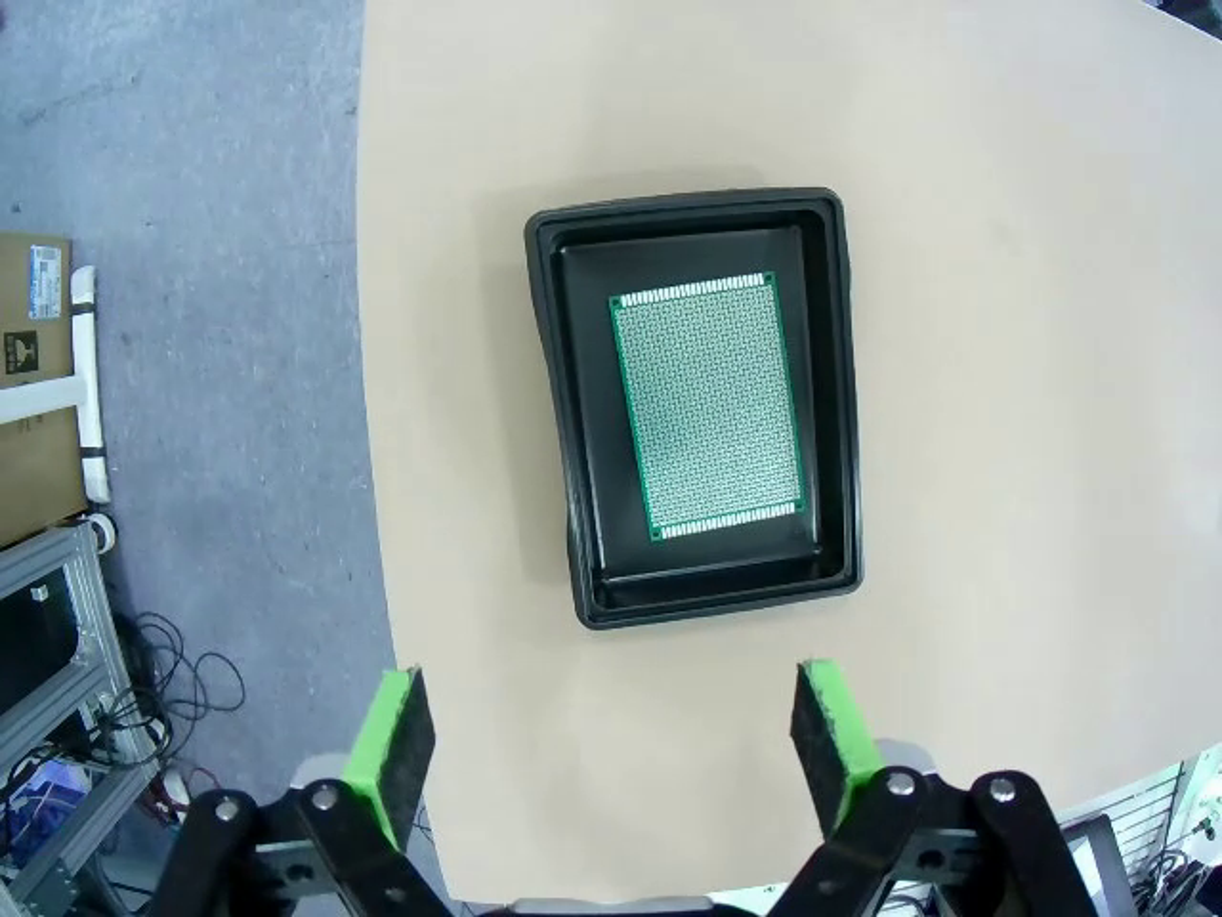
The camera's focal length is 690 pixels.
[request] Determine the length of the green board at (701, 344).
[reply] 11.8 cm
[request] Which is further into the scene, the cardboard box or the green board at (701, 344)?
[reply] the cardboard box
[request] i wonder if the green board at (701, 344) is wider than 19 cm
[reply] no
